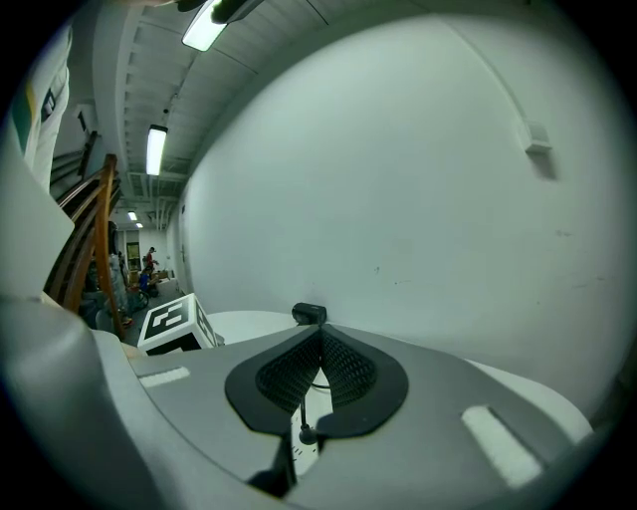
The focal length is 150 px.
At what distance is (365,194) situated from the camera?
0.421 m

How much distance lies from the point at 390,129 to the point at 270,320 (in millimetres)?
781

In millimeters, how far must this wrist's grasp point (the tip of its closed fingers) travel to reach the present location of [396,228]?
369

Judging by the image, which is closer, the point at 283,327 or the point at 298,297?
the point at 283,327

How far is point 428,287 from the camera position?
1.122 ft

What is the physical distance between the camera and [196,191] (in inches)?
58.34

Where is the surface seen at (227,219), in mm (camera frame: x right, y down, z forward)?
(-651, -224, 941)

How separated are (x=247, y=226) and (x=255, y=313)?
471 mm

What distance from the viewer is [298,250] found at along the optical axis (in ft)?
1.928

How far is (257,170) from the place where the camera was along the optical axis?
2.343 ft

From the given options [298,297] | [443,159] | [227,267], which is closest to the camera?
[443,159]

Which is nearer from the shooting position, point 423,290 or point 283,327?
point 423,290

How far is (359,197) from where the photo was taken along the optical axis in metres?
0.432

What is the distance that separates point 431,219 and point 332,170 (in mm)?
341

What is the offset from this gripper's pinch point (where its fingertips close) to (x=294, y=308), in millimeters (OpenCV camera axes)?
(-89, 156, 420)

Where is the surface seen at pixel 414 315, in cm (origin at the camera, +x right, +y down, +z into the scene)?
(26.7, 18.0, 36.4)

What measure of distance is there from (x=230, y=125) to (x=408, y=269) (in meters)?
1.623

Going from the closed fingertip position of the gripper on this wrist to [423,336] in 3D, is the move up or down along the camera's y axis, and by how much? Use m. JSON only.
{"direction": "down", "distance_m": 0.191}

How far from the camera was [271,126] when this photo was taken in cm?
63.7

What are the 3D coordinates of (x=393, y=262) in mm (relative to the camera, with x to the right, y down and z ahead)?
(205, 31, 393)

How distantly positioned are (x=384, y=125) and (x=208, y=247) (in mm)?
1565

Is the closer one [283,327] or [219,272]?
[283,327]

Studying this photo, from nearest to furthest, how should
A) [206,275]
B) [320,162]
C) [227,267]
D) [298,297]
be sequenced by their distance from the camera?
[320,162] < [298,297] < [227,267] < [206,275]

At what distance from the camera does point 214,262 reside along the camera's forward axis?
1.149 m

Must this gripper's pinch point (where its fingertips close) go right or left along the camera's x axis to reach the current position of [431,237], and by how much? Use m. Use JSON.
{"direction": "right", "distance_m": 0.292}

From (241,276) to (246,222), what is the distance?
0.341 meters

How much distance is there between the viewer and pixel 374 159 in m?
0.392
